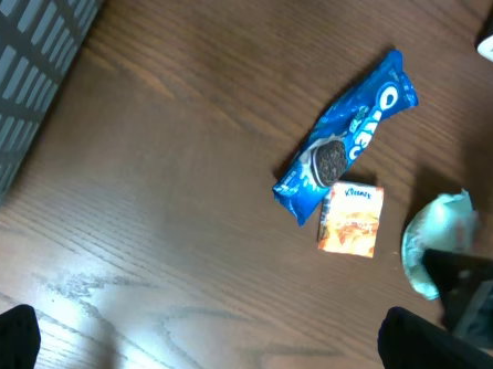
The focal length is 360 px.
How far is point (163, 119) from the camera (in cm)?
35.7
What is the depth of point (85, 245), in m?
0.360
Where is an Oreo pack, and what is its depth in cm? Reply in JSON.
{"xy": [383, 95], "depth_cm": 33.8}
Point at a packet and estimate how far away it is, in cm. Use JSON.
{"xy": [353, 203], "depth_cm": 35.8}
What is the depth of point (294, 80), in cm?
37.0
